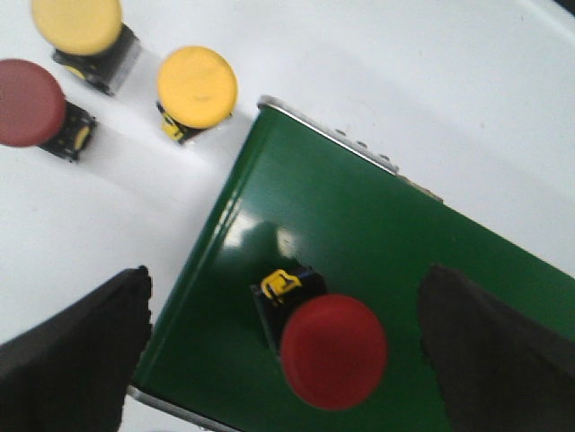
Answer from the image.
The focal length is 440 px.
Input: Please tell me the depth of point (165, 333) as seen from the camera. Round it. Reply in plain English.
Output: From the lens, point (165, 333) is about 21 centimeters away.
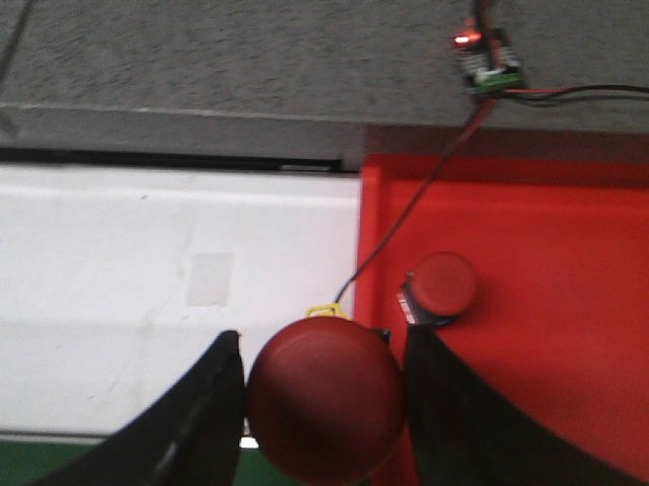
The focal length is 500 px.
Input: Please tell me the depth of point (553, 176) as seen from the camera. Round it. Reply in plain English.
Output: From the lens, point (553, 176) is about 37 centimeters away.
